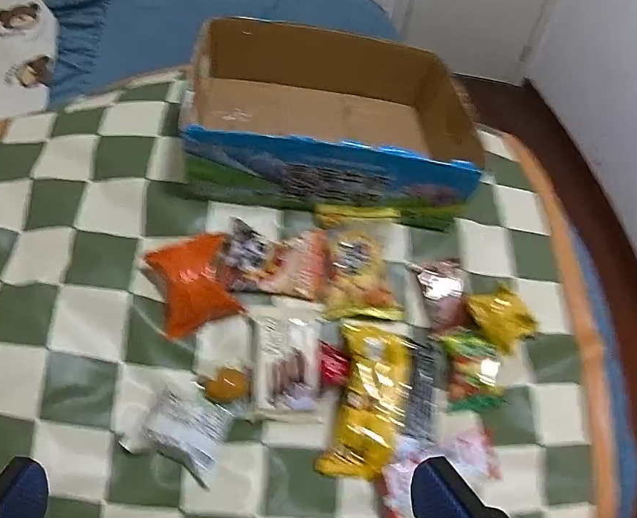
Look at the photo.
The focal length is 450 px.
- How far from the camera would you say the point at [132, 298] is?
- approximately 41.9 centimeters
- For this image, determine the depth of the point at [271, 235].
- approximately 48.3 centimeters
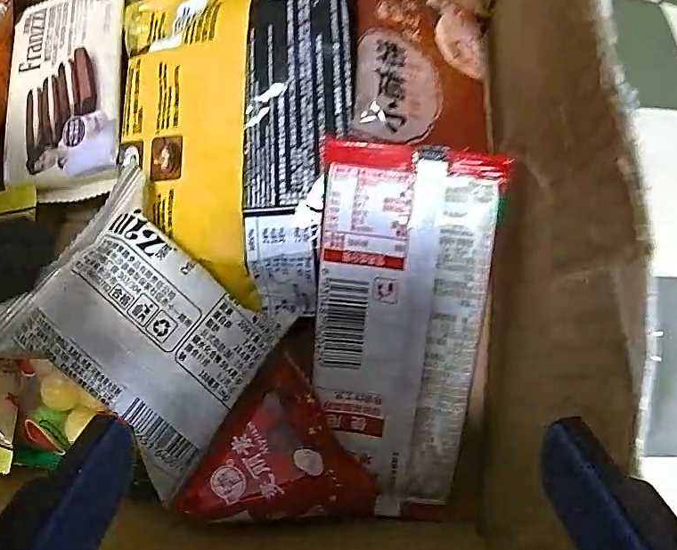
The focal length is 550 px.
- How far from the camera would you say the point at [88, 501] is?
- approximately 8.6 centimeters
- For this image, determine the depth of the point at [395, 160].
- approximately 17.0 centimeters
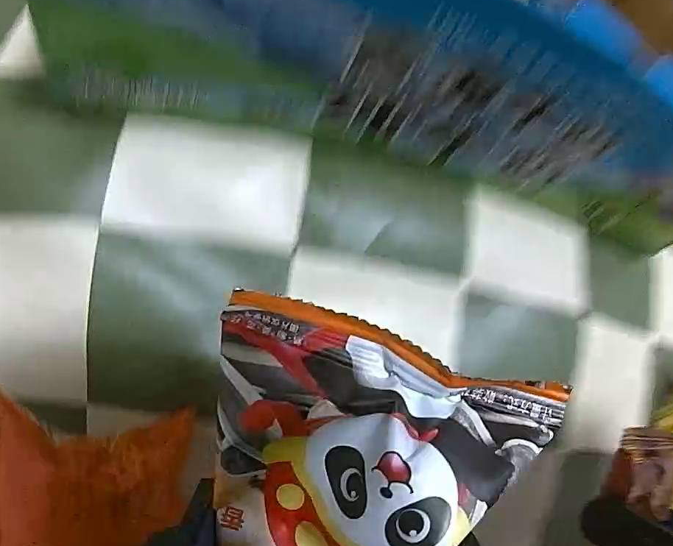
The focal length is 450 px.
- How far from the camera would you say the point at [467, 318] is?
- approximately 21.2 centimeters
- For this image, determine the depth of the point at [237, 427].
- approximately 9.2 centimeters
